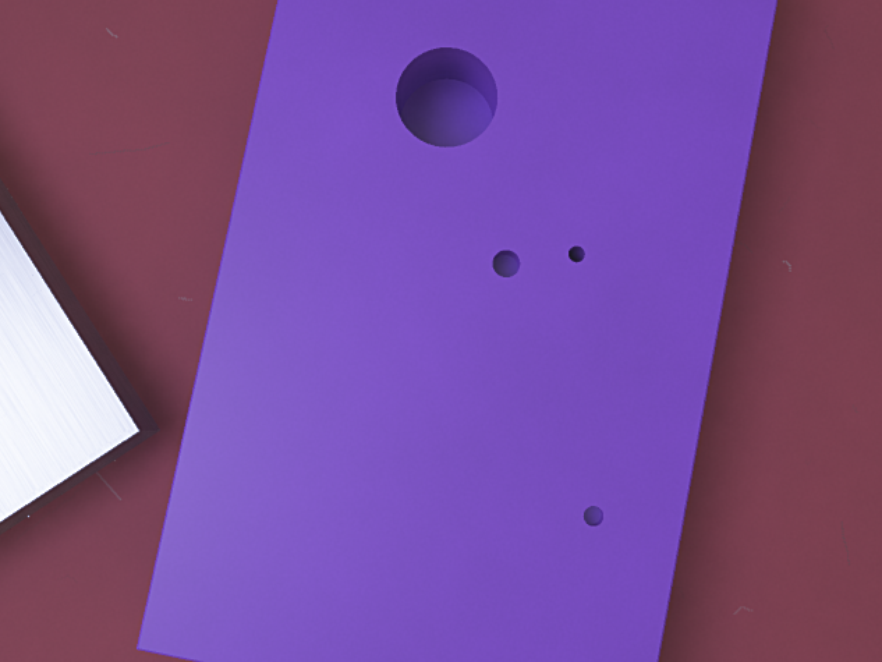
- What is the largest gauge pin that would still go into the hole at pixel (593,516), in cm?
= 0.5
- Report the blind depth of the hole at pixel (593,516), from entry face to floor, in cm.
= 0.5
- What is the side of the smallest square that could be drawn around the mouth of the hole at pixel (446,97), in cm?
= 2.6
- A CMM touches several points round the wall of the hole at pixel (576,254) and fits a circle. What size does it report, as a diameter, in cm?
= 0.4
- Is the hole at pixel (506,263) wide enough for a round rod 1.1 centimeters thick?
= nope
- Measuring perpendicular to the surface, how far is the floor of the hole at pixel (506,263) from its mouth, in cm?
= 0.9
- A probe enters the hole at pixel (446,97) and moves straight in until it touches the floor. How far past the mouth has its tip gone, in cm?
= 2.6
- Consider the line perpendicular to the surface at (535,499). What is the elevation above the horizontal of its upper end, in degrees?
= 90
